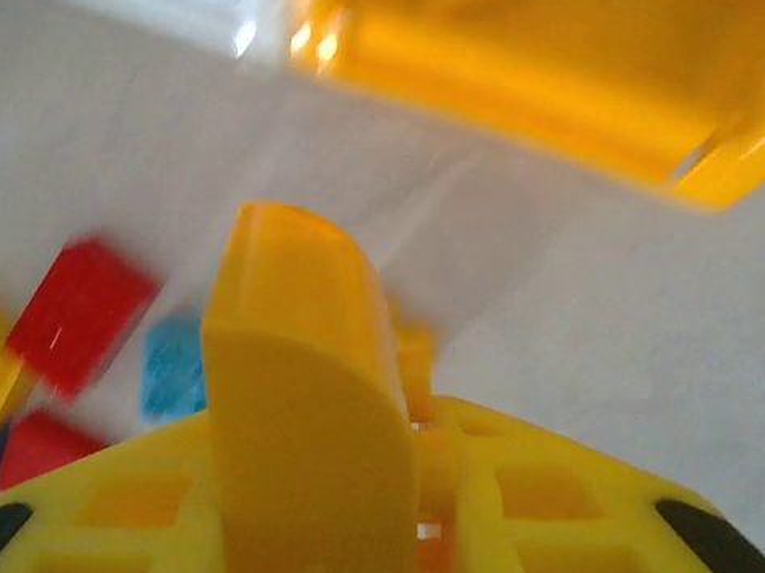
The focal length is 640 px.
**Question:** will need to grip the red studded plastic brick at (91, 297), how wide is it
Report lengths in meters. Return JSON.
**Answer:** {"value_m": 0.03}

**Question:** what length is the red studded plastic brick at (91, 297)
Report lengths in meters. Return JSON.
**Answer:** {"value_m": 0.05}

